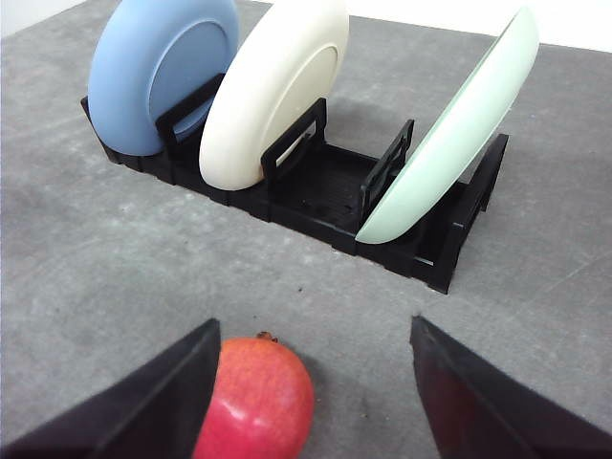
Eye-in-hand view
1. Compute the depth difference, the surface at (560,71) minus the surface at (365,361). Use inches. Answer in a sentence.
With the surface at (365,361) set to zero depth, the surface at (560,71) sits at 9.9 in.
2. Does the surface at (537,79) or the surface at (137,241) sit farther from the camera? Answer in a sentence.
Of the surface at (537,79) and the surface at (137,241), the more remote from the camera is the surface at (537,79).
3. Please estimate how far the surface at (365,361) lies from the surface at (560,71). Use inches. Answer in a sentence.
The distance separating the surface at (365,361) and the surface at (560,71) is roughly 19.1 in.
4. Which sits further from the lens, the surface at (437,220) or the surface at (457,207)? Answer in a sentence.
Between the surface at (457,207) and the surface at (437,220), the greater distance from the camera belongs to the surface at (437,220).
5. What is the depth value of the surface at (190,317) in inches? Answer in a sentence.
From the viewpoint of this photo, the surface at (190,317) is 13.7 in away.
